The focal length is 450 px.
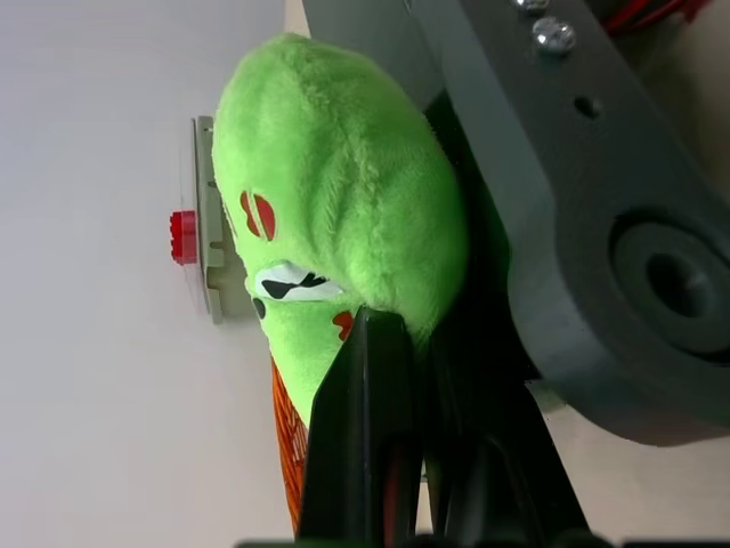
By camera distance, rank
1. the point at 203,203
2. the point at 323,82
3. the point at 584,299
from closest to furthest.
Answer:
1. the point at 584,299
2. the point at 323,82
3. the point at 203,203

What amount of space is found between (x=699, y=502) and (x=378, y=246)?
0.110 meters

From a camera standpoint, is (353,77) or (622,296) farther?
(353,77)

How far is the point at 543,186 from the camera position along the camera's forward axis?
0.066 meters

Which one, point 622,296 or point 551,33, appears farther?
point 551,33

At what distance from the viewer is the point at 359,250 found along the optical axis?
78 mm

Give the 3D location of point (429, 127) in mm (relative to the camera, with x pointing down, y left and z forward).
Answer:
(-29, -13, 88)

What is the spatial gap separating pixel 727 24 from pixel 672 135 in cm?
5.2

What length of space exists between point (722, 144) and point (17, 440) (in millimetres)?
701

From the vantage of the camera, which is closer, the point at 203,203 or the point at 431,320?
the point at 431,320

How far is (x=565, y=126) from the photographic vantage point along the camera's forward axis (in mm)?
73

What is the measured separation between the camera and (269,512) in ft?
1.776

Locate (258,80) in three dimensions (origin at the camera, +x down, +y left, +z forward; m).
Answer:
(-0.037, 0.020, 0.084)

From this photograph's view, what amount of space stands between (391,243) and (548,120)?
3.3 centimetres

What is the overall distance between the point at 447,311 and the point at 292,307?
1.56 inches

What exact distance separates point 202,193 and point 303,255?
526 millimetres

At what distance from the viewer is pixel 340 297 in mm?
90

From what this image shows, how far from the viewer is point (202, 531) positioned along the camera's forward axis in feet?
1.715

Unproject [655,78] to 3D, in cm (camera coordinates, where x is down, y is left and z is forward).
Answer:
(-5.0, -7.3, 11.1)

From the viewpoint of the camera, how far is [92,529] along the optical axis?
1.668ft

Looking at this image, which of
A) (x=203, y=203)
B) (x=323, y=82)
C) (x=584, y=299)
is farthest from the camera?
(x=203, y=203)

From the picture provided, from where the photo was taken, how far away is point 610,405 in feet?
0.198

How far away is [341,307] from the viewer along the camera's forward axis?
91 mm
